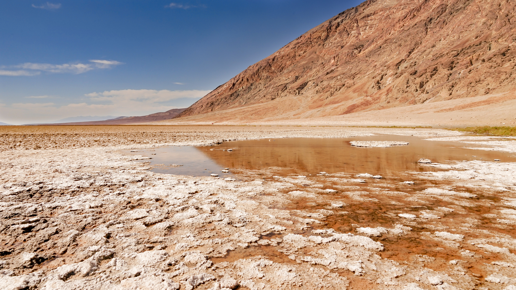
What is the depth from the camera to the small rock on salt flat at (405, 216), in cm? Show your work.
Edge pixels: (397, 214), (416, 217)
Physical span parallel to the image plane: about 29.1 cm
Span in pixels = sqrt((416 - 397)^2 + (217 - 214)^2) = 19 px
Focal length: about 250 px
Distance from the camera = focal length * physical span / span in pixels = 250 * 29.1 / 19 = 382.9 cm
